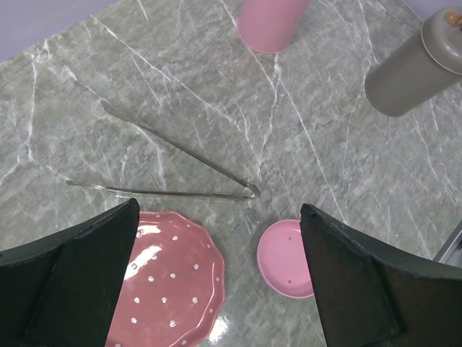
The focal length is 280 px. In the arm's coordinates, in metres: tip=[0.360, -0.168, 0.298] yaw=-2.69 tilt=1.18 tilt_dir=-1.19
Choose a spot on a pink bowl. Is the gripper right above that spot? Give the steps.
Pink bowl: at (281, 259)
Spot straight below the gripper: (194, 241)
Offset right in the picture ≈ 0.132 m
Offset up in the picture ≈ -0.024 m
Picture right, in the arm's axes = (cos(yaw), sin(yaw)) = (cos(-2.69), sin(-2.69)) = (-0.900, -0.436)
Picture up, in the arm's axes = (-sin(yaw), cos(yaw)) = (0.436, -0.900)
Move = offset right × picture right + offset up × picture up = 0.132 × (-0.900, -0.436) + (-0.024) × (0.436, -0.900) = (-0.129, -0.036) m
New position = tip + move = (0.360, -0.168) + (-0.129, -0.036) = (0.231, -0.204) m
Distance to move = √((-0.129)² + (-0.036)²) = 0.134 m
Lined up (within 0.02 m)? 0.134 ≥ 0.02, so no
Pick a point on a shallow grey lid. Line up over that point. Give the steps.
Shallow grey lid: at (442, 37)
Spot straight below the gripper: (194, 241)
Offset right in the picture ≈ 0.326 m
Offset up in the picture ≈ 0.275 m
Picture right, in the arm's axes = (cos(yaw), sin(yaw)) = (cos(-2.69), sin(-2.69)) = (-0.900, -0.436)
Picture up, in the arm's axes = (-sin(yaw), cos(yaw)) = (0.436, -0.900)
Move = offset right × picture right + offset up × picture up = 0.326 × (-0.900, -0.436) + 0.275 × (0.436, -0.900) = (-0.173, -0.390) m
New position = tip + move = (0.360, -0.168) + (-0.173, -0.390) = (0.187, -0.558) m
Distance to move = √((-0.173)² + (-0.390)²) = 0.427 m
Lined up before the move (within 0.02 m)? 0.427 ≥ 0.02, so no
